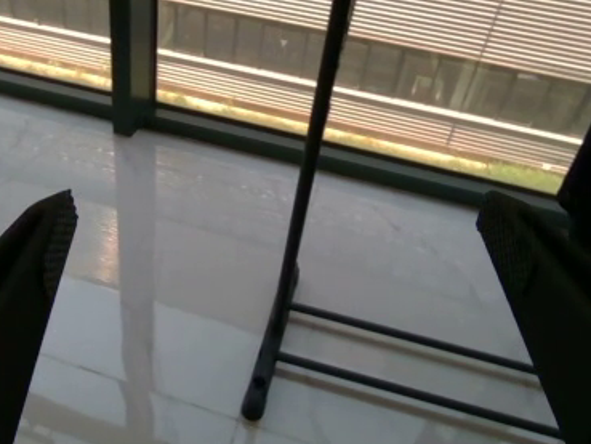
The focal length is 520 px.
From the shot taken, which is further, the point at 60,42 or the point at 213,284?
the point at 60,42

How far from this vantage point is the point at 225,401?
949mm

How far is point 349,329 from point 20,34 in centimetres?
134.3

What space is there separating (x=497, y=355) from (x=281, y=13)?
0.991 meters

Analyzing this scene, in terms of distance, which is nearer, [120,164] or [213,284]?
[213,284]

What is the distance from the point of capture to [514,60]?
4.620 feet

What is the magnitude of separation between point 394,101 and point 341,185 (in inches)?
10.91

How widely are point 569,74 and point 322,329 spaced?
0.917 m

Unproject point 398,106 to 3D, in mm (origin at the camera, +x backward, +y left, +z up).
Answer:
(-1525, -286, 327)

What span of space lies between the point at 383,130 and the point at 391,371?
29.14 inches

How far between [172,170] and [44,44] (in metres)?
0.618

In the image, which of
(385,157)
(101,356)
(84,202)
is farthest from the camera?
(385,157)

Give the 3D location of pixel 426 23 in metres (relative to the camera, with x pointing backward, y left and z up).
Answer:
(-1.380, -0.332, 0.508)

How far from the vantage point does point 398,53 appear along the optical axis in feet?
4.719

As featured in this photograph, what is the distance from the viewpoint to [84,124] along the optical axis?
1.546 meters

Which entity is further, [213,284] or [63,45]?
[63,45]

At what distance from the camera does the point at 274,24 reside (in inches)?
56.08

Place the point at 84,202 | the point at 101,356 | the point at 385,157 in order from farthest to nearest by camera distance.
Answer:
1. the point at 385,157
2. the point at 84,202
3. the point at 101,356

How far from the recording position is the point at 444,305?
4.123 feet

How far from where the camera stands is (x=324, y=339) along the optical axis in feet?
3.678

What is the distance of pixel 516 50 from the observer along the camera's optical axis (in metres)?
1.394

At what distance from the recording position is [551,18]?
1.336 m

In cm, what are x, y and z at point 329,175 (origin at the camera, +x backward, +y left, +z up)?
(-153.3, -9.3, 13.3)
